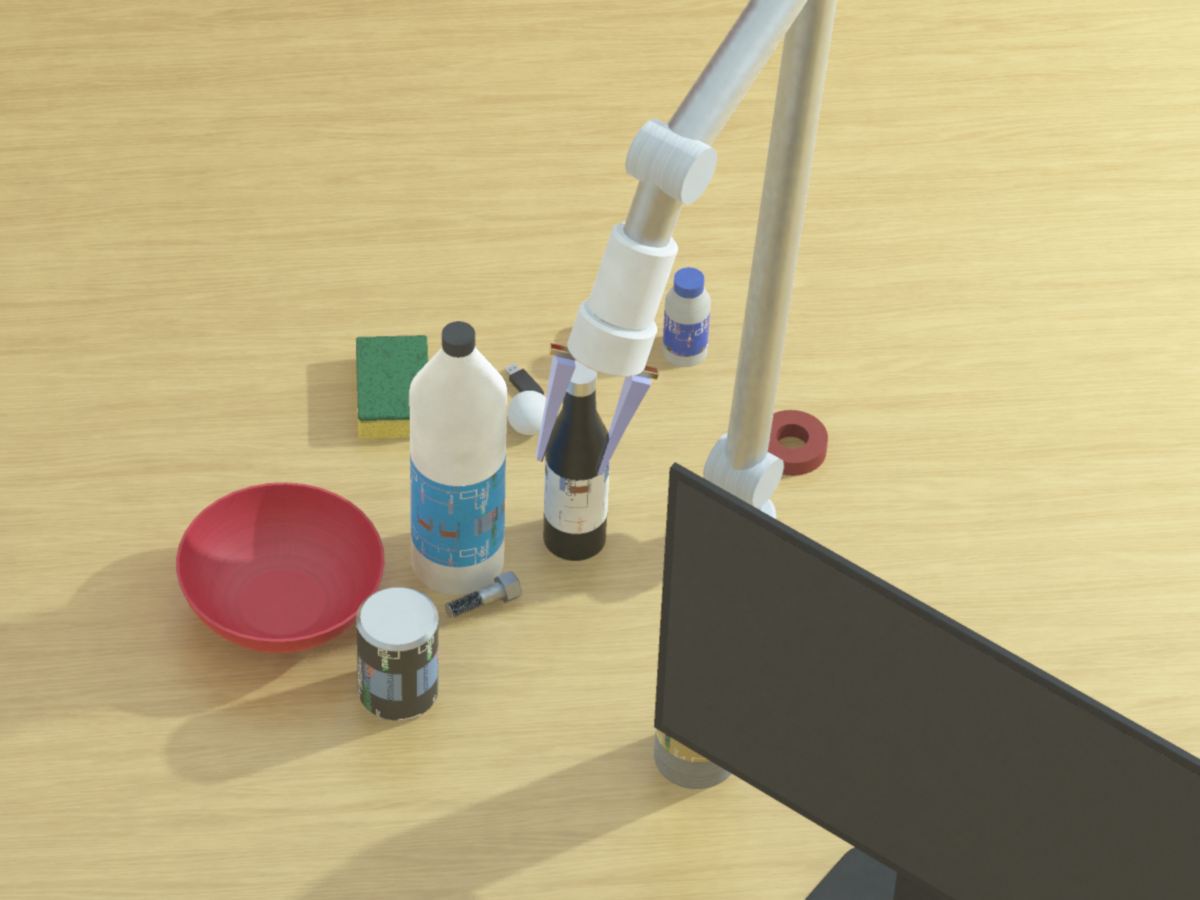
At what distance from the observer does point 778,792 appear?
366.1 cm

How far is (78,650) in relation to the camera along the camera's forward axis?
12.853ft

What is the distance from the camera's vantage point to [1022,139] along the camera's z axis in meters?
4.41

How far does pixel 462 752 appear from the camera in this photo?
3.85m

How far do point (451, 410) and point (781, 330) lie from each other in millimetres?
307

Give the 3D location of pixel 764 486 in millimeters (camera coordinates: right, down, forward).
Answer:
(153, 34, 3949)

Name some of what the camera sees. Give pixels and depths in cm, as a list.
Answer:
- can (397, 653): 379.5 cm
- sponge (387, 383): 410.7 cm

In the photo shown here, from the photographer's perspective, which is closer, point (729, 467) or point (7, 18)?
point (729, 467)

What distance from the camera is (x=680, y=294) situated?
4.11 meters

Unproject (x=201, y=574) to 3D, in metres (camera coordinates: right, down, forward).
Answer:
(-0.371, 0.116, 3.948)

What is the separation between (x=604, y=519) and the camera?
3988mm

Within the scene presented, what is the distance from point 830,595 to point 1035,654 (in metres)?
0.56

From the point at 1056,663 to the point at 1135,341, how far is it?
427mm

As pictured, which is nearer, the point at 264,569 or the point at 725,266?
the point at 264,569

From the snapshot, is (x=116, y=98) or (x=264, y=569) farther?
(x=116, y=98)

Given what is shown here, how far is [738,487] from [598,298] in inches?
18.67

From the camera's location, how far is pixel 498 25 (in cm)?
449.9

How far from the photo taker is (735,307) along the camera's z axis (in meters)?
4.23
